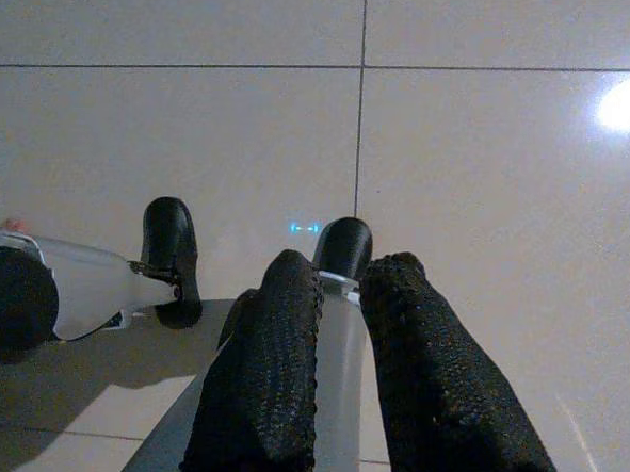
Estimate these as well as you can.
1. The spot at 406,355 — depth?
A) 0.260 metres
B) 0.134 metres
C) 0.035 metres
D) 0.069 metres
D)
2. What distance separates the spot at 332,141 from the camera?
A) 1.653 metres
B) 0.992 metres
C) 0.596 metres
C)
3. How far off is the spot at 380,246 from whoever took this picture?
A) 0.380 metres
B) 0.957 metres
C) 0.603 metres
C)
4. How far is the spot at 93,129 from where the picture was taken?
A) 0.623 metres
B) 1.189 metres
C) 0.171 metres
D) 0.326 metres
A)
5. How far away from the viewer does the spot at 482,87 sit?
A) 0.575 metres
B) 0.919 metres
A)
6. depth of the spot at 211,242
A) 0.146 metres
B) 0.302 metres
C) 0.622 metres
C)
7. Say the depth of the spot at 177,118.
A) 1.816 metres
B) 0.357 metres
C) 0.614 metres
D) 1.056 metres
C)
